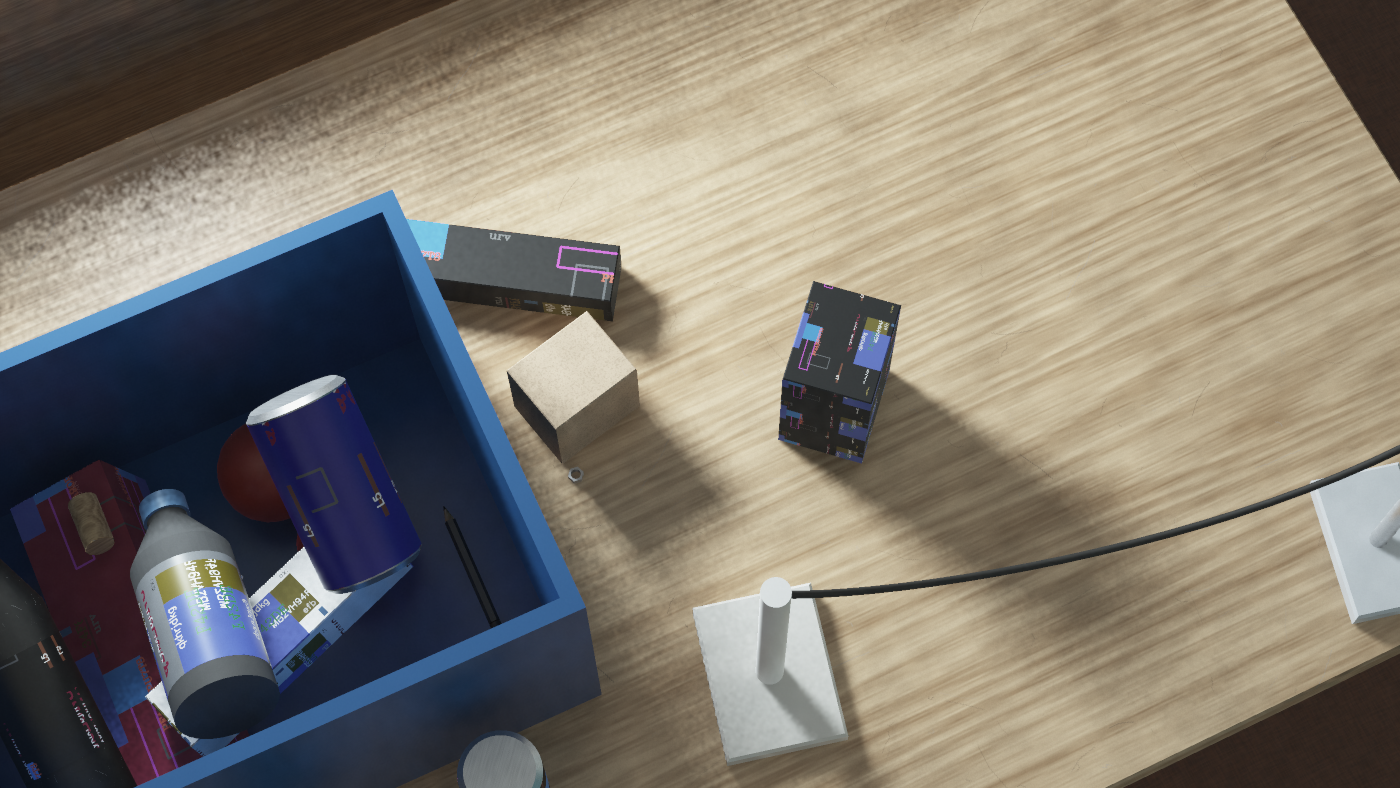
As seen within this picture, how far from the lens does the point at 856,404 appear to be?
1658mm

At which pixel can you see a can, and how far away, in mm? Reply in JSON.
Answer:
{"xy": [334, 484], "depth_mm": 1529}

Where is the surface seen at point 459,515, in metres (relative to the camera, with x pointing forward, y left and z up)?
(1.749, 0.166, -0.084)

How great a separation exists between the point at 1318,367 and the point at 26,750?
0.911 metres

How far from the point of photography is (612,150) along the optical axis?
6.063 feet

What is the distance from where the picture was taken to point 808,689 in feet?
5.554

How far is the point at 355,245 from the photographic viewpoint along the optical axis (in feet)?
5.304

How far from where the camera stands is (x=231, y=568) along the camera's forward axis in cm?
156.4

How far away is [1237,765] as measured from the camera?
2.309 meters

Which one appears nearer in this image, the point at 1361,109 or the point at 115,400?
the point at 115,400

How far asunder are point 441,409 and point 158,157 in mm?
291

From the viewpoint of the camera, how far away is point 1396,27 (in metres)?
2.569

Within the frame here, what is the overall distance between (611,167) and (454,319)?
6.38 inches

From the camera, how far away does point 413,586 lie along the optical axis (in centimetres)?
173.2

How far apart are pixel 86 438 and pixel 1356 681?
48.10 inches

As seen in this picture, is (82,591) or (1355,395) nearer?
(82,591)

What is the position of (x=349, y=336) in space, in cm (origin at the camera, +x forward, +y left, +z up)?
(173.8, 24.0, 3.9)

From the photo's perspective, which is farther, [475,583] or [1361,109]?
[1361,109]

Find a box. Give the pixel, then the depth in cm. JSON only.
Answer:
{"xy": [574, 387], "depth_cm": 170.6}
